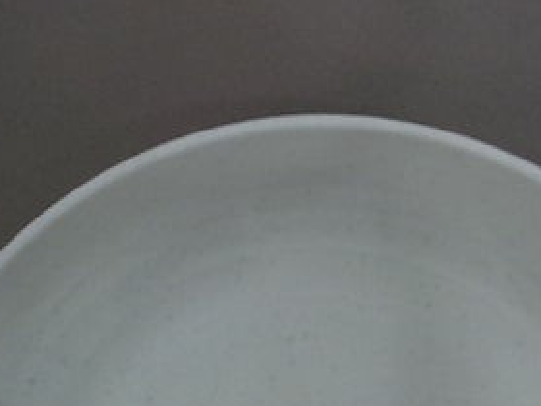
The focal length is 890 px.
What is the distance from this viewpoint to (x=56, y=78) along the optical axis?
0.226 m

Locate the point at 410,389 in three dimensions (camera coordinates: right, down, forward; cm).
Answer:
(3.3, 4.3, 21.5)

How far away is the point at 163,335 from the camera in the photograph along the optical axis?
8.45 inches

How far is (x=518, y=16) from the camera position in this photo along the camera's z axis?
0.749 ft

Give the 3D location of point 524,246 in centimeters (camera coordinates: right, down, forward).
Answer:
(5.7, 1.0, 20.5)

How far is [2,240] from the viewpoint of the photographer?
22.2cm

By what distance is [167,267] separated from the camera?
0.696 feet

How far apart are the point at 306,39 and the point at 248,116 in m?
0.025

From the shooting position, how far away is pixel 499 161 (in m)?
0.196

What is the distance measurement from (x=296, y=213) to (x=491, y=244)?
1.77 inches

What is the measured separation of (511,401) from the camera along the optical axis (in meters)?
0.214

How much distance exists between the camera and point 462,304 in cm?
21.4

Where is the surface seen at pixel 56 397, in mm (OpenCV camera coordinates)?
(-50, 45, 211)

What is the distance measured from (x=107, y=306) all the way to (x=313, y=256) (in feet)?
0.165

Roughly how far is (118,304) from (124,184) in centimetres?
3.1

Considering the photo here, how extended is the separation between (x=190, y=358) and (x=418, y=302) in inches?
2.19

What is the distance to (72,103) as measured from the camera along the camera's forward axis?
225 mm

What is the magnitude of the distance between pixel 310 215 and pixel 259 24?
5.3 cm
